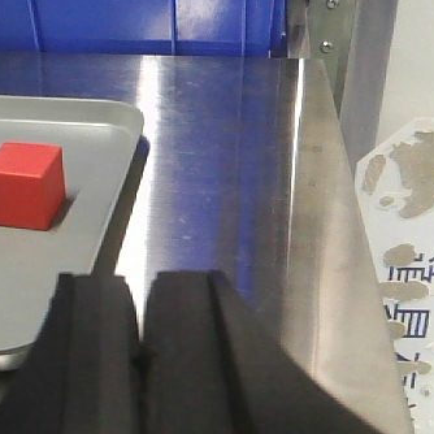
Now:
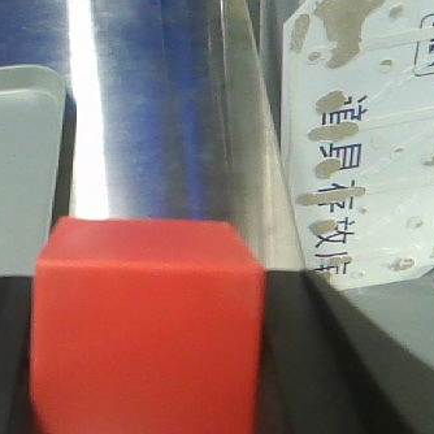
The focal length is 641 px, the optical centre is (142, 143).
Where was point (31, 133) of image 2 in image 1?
[102, 156]
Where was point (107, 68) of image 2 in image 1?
[185, 120]
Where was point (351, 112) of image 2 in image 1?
[421, 271]
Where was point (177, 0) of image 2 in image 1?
[261, 81]
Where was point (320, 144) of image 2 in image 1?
[384, 303]
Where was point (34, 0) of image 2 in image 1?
[124, 66]
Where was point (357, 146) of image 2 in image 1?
[425, 312]
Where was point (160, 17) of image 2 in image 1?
[243, 91]
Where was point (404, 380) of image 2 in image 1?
on the gripper
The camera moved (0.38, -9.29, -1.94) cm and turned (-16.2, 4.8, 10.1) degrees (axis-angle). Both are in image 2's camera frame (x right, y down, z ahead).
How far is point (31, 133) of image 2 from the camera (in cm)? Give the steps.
Same point in image 1: (102, 156)
Lens distortion: small
With the camera's turn undone = (102, 156) rotated by (16.2, -4.8, -10.1) degrees = (32, -17)
Disparity in y = -17 - 133 = -150 px
Pixels from centre = -17 - 143 = -160 px
Depth = (focal length × move down - pixels from centre × move ahead) / disparity = (641 × (-9.29) - (-160) × (-1.94)) / (-150) = (-5954.89 - 310.4) / (-150) = -6265.29 / (-150) = 41.8 cm
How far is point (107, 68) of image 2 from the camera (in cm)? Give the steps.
Same point in image 1: (185, 120)
Lens distortion: small
With the camera's turn undone = (185, 120) rotated by (16.2, -4.8, -10.1) degrees = (110, -70)
Disparity in y = -70 - 68 = -138 px
Pixels from centre = -70 - 143 = -213 px
Depth = (focal length × move down - pixels from centre × move ahead) / disparity = (641 × (-9.29) - (-213) × (-1.94)) / (-138) = (-5954.89 - 413.22) / (-138) = -6368.11 / (-138) = 46.1 cm
